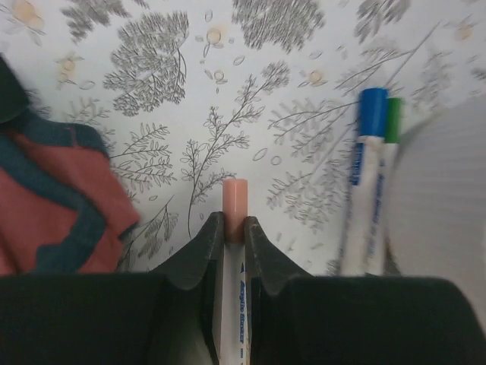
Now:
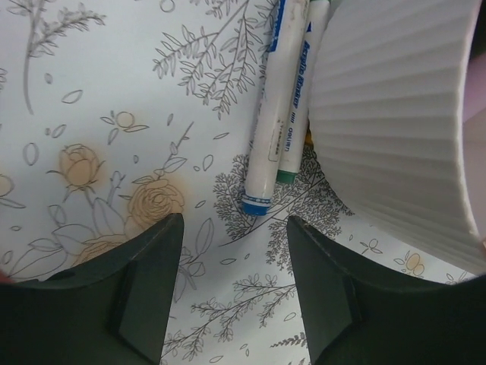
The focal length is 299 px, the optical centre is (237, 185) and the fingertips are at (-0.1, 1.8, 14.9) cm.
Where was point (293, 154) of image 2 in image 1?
[376, 260]
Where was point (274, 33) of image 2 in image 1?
[353, 170]
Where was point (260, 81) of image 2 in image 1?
[345, 204]
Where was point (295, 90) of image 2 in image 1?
[374, 211]
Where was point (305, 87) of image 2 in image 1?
[382, 209]
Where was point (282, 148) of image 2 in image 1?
[366, 255]
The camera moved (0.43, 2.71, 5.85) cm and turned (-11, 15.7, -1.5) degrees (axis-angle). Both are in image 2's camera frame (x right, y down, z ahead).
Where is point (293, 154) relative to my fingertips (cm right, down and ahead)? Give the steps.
In image 1: (376, 260)
Lens distortion: small
Without the rotation = (376, 260) rotated by (11, -15.7, 1.5) degrees = (282, 199)
Disparity in y = 199 - 154 = 45 px
Pixels from centre = 199 - 185 = 14 px
Depth = (focal length * move down - pixels from centre * move ahead) / disparity = (299 * 2.71 - 14 * 5.85) / 45 = (810.29 - 81.9) / 45 = 728.39 / 45 = 16.2 cm
Right of the camera = (x - centre x) * depth / focal length = (293 - 237) * 16.2 / 299 = 3.0 cm
Down from the camera = (y - centre y) * depth / focal length = (154 - 185) * 16.2 / 299 = -1.7 cm
From the fingertips = (right, down, depth) - fingertips = (3.0, -1.7, 16.2) - (-0.1, 1.8, 14.9) = (3.1, -3.5, 1.3) cm
Between the fingers? no
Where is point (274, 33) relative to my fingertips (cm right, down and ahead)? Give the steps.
In image 1: (353, 170)
Lens distortion: small
Without the rotation = (353, 170) rotated by (11, -15.7, 1.5) degrees = (268, 116)
Disparity in y = 116 - 33 = 83 px
Pixels from centre = 116 - 185 = -69 px
Depth = (focal length * move down - pixels from centre * move ahead) / disparity = (299 * 2.71 - (-69) * 5.85) / 83 = (810.29 - (-403.65)) / 83 = 1213.94 / 83 = 14.6 cm
Right of the camera = (x - centre x) * depth / focal length = (274 - 237) * 14.6 / 299 = 1.8 cm
Down from the camera = (y - centre y) * depth / focal length = (33 - 185) * 14.6 / 299 = -7.4 cm
From the fingertips = (right, down, depth) - fingertips = (1.8, -7.4, 14.6) - (-0.1, 1.8, 14.9) = (1.9, -9.2, -0.3) cm
Between the fingers? no
